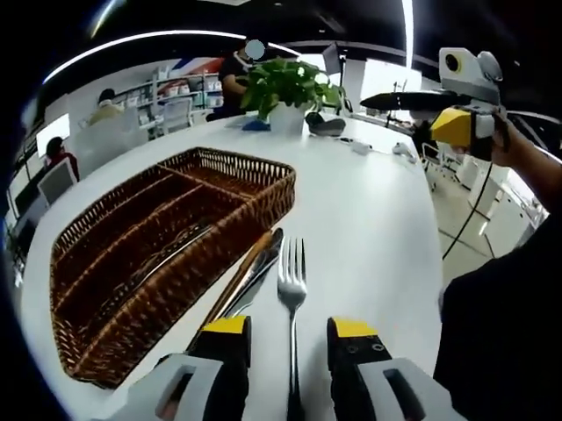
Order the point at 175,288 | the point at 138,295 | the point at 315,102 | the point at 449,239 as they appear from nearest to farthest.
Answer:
the point at 138,295
the point at 175,288
the point at 315,102
the point at 449,239

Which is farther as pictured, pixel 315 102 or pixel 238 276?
pixel 315 102

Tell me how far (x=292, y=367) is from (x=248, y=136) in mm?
655

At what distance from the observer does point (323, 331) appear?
0.133 meters

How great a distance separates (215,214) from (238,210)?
0.239 ft

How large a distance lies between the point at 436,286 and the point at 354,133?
0.823 metres

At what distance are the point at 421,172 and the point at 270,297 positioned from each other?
1.958 feet

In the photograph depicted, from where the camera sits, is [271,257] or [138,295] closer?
[138,295]

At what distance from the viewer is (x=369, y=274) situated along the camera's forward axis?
0.180m

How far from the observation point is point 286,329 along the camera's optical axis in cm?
13.6

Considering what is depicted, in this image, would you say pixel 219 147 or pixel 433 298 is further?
pixel 219 147

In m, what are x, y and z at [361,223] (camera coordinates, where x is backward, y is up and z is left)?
(-0.245, 0.006, -0.097)

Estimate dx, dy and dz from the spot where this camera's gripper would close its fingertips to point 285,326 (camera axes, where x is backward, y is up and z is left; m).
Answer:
(-0.013, -0.031, 0.002)

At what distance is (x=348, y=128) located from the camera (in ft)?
2.927

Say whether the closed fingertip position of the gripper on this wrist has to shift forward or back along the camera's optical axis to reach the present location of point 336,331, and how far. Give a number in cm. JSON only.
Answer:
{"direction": "back", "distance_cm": 3.6}

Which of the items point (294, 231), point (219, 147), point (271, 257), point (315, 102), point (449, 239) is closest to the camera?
point (271, 257)

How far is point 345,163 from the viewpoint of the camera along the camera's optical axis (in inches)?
16.57

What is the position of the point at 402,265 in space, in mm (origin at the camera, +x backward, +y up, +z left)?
(-189, -45, -132)

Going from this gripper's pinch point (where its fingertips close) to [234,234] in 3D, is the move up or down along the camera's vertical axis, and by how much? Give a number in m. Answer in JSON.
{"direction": "up", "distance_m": 0.044}

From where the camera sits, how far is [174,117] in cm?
174.4

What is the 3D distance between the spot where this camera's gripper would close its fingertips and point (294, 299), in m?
0.033

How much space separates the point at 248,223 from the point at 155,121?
10.377 feet

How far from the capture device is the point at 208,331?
8.1 centimetres

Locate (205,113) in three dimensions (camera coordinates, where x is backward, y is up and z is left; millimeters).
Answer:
(-2097, 1641, 1247)

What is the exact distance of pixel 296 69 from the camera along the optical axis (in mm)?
433

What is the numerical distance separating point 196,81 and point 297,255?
3.934 metres

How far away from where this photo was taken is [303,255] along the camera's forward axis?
0.641 feet
